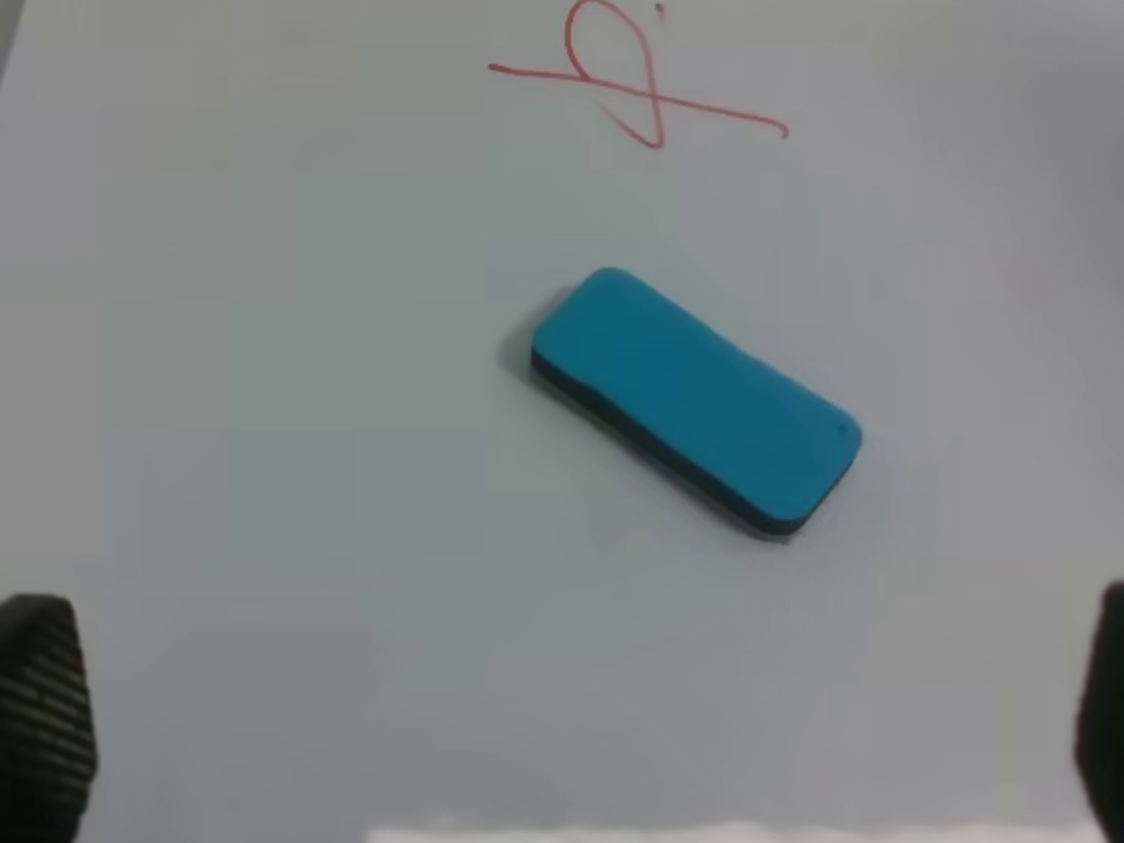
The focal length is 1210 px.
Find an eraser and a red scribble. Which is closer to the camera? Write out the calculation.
Eraser: at (745, 432), depth ≈ 39.5 cm
Red scribble: at (579, 76), depth ≈ 47.6 cm
Depths: 39.5 < 47.6
Closer: eraser
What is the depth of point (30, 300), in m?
0.426
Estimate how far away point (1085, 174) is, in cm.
46.6
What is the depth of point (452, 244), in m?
0.442
